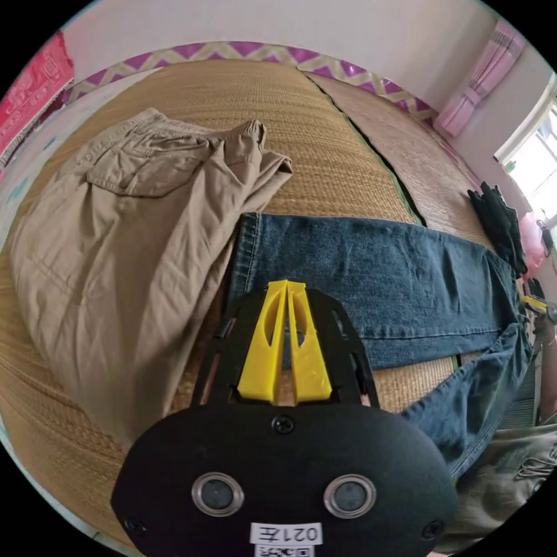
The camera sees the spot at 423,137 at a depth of 122 cm.
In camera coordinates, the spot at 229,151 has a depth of 39 cm.
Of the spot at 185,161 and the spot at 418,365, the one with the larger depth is the spot at 185,161.
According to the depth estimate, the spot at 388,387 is 29 cm from the camera.
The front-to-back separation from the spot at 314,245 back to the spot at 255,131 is 7 cm.
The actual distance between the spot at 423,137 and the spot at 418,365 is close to 222 cm.
